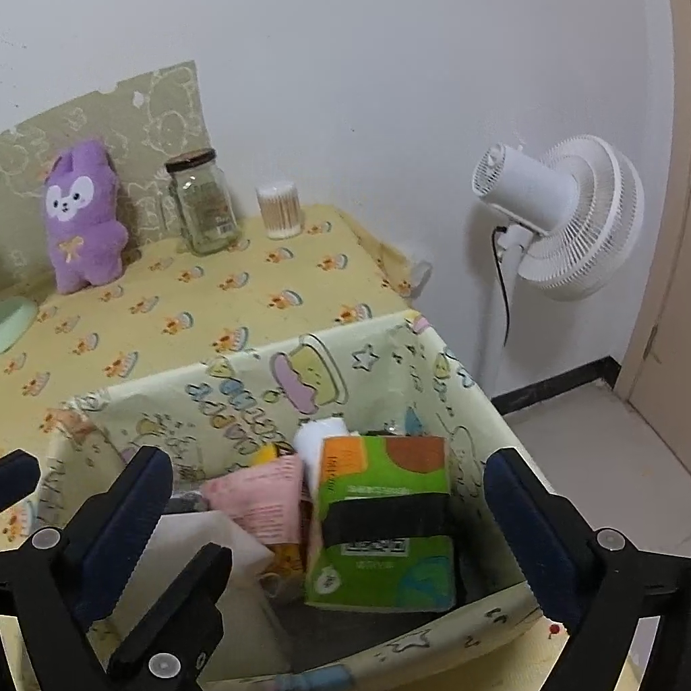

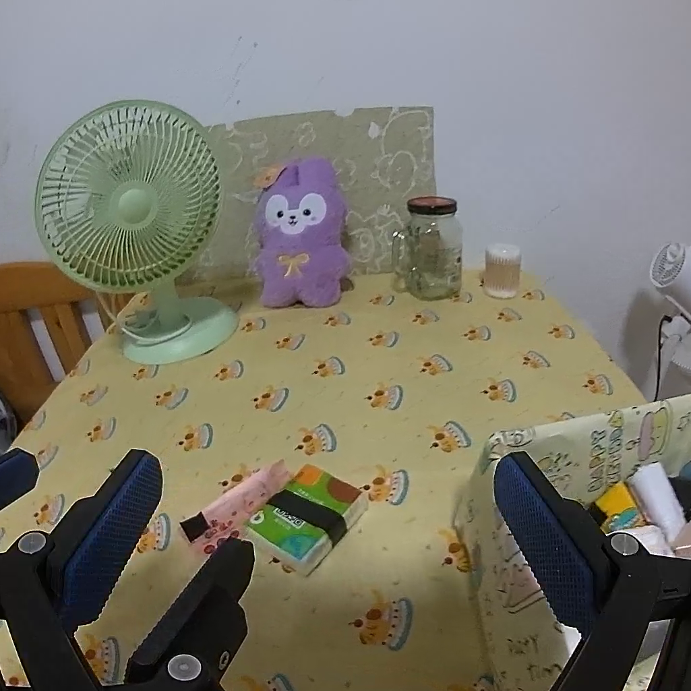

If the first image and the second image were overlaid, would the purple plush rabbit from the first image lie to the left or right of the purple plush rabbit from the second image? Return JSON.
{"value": "left"}
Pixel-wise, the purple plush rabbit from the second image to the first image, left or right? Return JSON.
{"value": "left"}
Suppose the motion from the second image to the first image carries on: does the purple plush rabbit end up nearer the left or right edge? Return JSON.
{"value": "left"}
